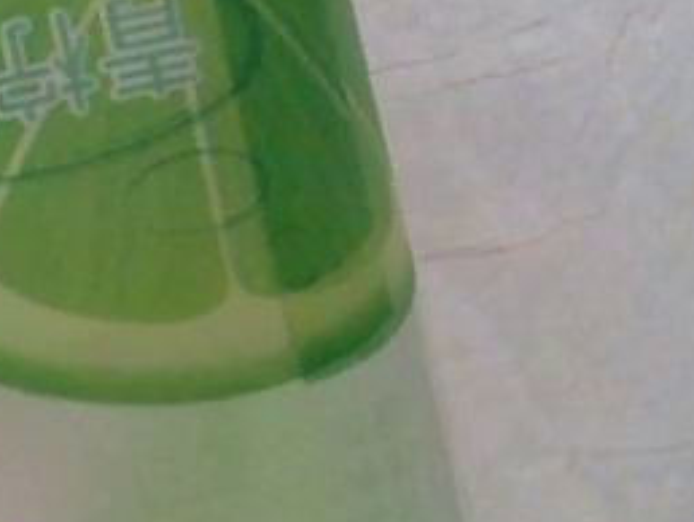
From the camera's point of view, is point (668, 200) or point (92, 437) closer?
point (92, 437)

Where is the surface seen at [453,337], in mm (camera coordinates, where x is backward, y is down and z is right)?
(-167, 12, 16)

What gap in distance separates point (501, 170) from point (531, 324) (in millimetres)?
24

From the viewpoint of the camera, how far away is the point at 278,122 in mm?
64

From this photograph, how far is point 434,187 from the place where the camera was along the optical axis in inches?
6.72

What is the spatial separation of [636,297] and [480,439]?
0.032 m

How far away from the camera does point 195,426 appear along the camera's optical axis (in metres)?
0.060

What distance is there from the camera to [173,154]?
6.1cm

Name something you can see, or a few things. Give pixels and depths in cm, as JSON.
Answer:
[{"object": "lime-label bottle", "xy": [36, 364], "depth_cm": 5.8}]

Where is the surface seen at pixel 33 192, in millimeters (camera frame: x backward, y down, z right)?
(-59, -4, -18)

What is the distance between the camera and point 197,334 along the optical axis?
0.199 ft

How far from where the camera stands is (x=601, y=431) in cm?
16.5

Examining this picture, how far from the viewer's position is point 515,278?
16.8 centimetres

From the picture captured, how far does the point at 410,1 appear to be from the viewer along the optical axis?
6.92 inches

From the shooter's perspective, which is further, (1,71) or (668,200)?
(668,200)

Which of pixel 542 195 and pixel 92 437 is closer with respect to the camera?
pixel 92 437

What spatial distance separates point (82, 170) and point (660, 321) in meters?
0.125
